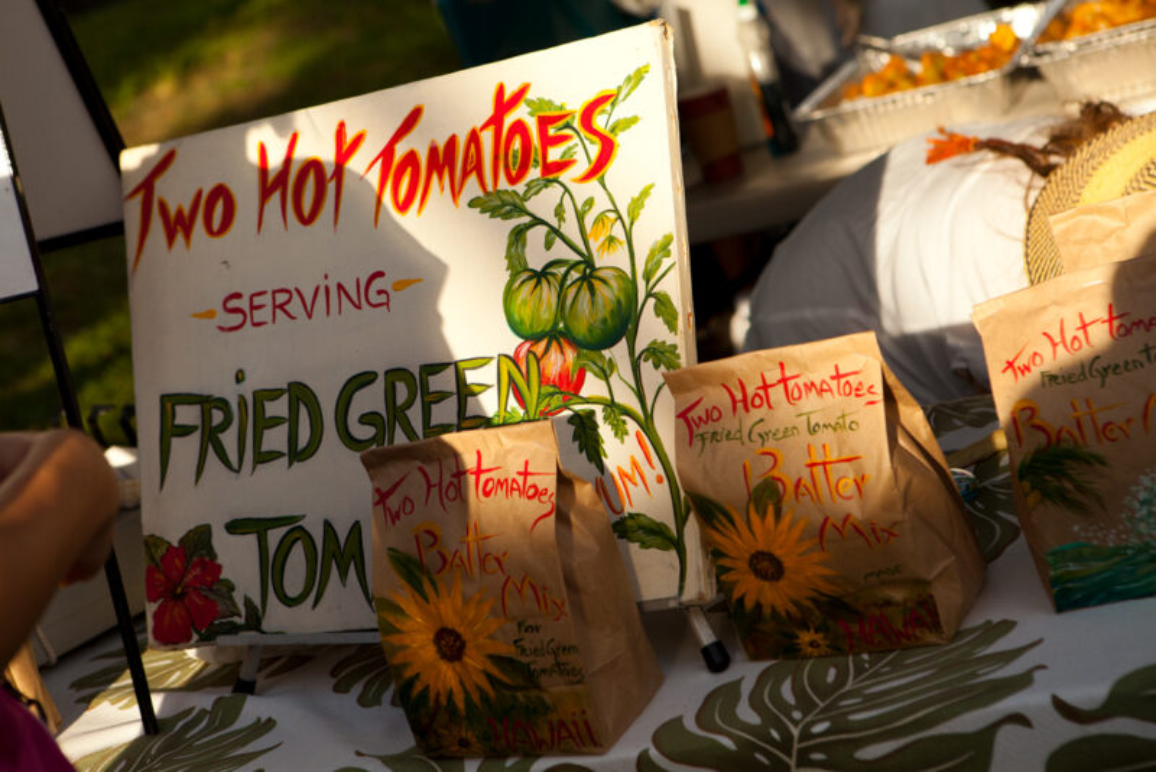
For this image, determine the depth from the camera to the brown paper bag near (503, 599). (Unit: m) 1.097 m
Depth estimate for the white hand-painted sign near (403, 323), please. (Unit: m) 1.274 m
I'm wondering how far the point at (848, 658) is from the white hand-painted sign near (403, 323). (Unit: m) 0.435 m
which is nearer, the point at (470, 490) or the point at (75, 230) The point at (470, 490)
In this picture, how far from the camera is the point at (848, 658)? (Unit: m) 1.106 m
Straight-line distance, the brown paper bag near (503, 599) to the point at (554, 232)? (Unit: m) 0.299 m
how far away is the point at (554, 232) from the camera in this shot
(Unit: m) 1.235 m
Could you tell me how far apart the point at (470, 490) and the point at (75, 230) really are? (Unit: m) 0.589 m
